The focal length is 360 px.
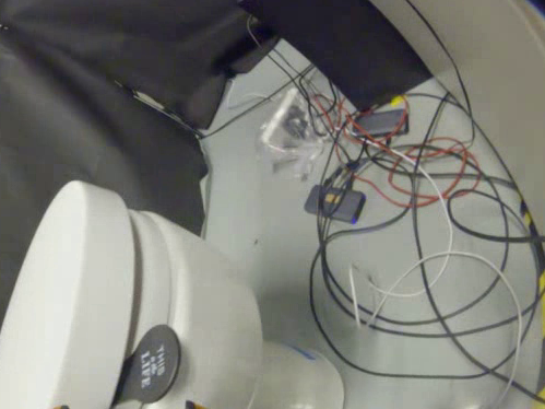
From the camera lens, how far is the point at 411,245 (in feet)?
1.36

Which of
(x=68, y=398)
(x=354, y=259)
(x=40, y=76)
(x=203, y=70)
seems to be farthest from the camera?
(x=203, y=70)

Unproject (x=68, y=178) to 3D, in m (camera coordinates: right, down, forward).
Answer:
(-0.429, -0.079, 0.682)

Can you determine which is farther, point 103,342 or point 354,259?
point 354,259

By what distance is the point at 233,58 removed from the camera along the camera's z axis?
901mm

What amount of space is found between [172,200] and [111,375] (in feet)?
2.34

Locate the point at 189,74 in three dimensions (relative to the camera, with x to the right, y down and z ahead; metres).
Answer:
(-0.189, -0.409, 0.908)

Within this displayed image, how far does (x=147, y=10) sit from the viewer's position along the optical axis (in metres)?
0.74

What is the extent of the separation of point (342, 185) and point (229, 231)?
0.919 ft

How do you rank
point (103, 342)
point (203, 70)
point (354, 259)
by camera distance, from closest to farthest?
point (103, 342) → point (354, 259) → point (203, 70)

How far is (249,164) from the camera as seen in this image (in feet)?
2.50

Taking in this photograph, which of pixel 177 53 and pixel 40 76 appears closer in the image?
pixel 40 76

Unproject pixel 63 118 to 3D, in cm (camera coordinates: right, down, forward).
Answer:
(-44.0, -24.5, 69.2)

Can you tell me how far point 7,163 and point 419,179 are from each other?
0.73 metres

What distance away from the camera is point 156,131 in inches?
34.17

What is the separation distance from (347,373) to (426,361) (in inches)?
4.08

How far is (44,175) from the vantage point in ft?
2.10

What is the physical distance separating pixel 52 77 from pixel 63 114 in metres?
0.12

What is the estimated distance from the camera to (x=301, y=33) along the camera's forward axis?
0.43 metres

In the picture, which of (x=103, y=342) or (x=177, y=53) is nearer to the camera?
(x=103, y=342)

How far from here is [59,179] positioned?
2.183ft

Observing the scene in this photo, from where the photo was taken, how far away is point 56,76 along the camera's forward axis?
69.5 cm

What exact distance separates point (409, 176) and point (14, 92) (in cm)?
81.1
